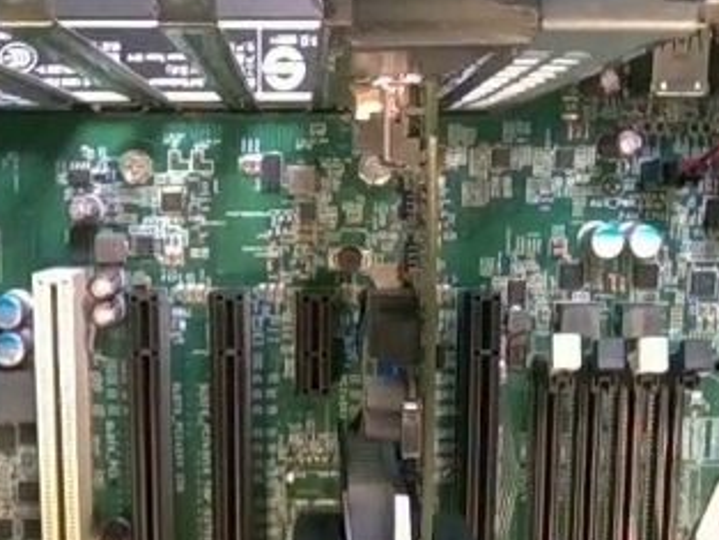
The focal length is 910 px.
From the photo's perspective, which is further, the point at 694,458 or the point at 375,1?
the point at 694,458

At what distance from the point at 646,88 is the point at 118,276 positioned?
0.436 ft

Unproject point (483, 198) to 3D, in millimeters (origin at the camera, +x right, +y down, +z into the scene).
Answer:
(30, -17, 226)

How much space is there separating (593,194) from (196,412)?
11.3 centimetres

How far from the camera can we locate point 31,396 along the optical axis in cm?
21.7

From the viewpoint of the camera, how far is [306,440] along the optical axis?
0.745ft

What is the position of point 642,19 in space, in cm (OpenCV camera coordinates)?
(3.5, -3.1, 11.5)

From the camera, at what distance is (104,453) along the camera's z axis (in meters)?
0.223

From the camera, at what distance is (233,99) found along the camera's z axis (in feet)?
0.683

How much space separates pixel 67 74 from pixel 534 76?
0.268ft

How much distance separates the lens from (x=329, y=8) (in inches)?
4.45

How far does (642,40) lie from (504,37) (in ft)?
0.067

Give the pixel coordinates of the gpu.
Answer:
(403,433)

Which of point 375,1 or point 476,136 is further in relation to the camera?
point 476,136

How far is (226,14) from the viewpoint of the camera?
112 millimetres

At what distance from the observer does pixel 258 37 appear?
0.414 ft

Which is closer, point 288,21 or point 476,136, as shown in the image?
point 288,21

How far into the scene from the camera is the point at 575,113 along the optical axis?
0.225m
